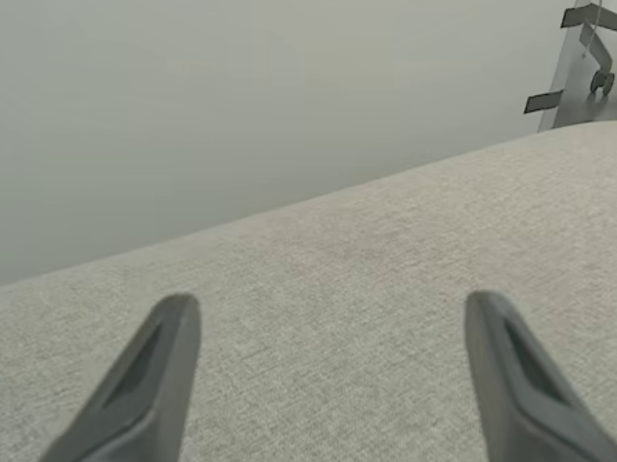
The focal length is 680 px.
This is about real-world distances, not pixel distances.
The vector from the spot at (225, 367) to the spot at (39, 170) has a length of 30 cm.
Of the pair the spot at (446, 46) and the spot at (39, 170), the one farther out is the spot at (446, 46).
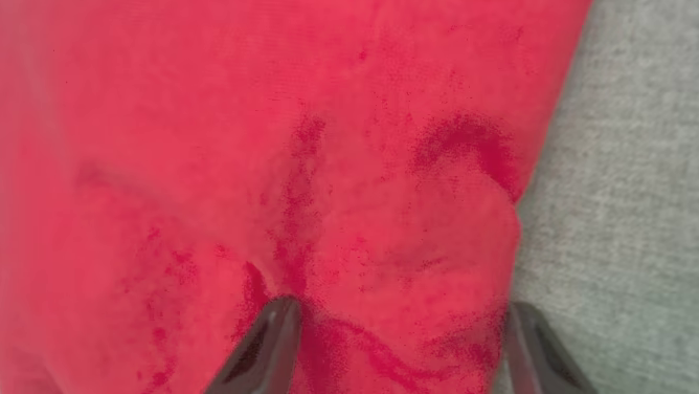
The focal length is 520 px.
The vector from the spot at (640, 58) to the spot at (588, 158) has a length of 2 cm.
Of the pair the spot at (640, 58) and the garment at (256, 153), the one farther out is the garment at (256, 153).
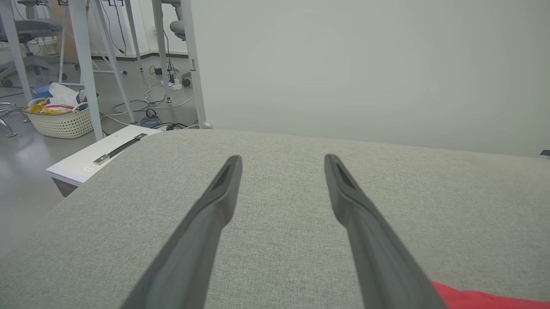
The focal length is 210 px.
The vector from the spot at (129, 44) to the spot at (126, 169) has a length of 291 cm.
Of the pair the basket at (60, 118) and the spot at (129, 44), the one farther out is the spot at (129, 44).
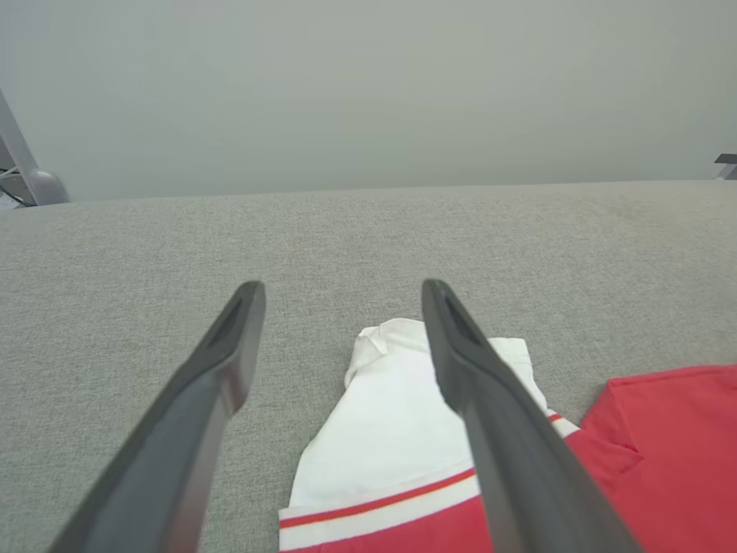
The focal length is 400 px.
The vector from the spot at (572, 164) to the sleeve at (394, 418) has a length of 63 cm.
Of the pair the spot at (572, 164) and the sleeve at (394, 418), the one farther out is the spot at (572, 164).
